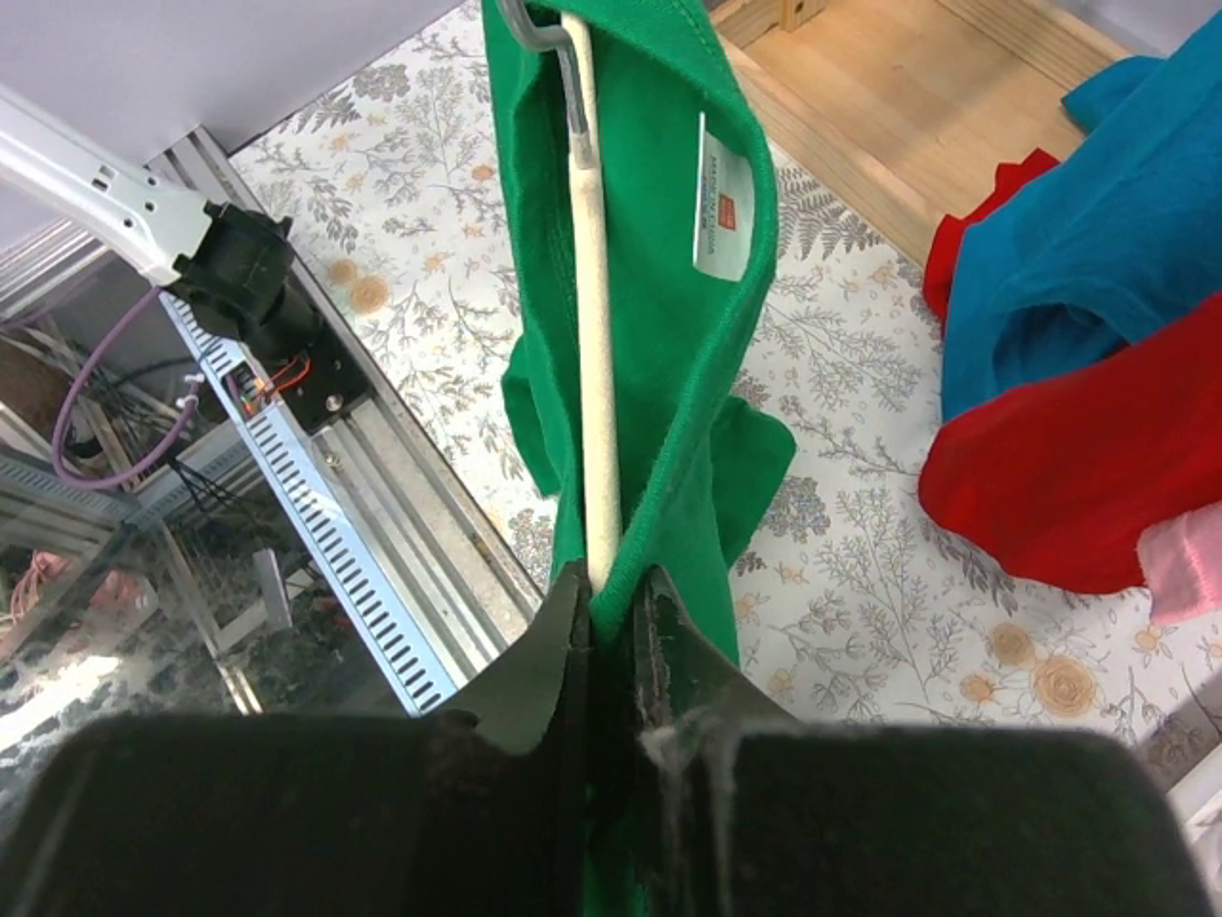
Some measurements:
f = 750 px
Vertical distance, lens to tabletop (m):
0.560
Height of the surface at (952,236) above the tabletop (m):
0.054
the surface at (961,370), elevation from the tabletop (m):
0.031
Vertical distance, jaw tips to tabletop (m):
0.415
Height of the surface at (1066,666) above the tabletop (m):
0.000
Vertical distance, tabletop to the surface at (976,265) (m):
0.056
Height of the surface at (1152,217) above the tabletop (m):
0.294
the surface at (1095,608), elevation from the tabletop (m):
0.000
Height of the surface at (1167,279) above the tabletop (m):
0.264
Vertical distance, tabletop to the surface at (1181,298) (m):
0.256
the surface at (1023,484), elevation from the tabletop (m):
0.174
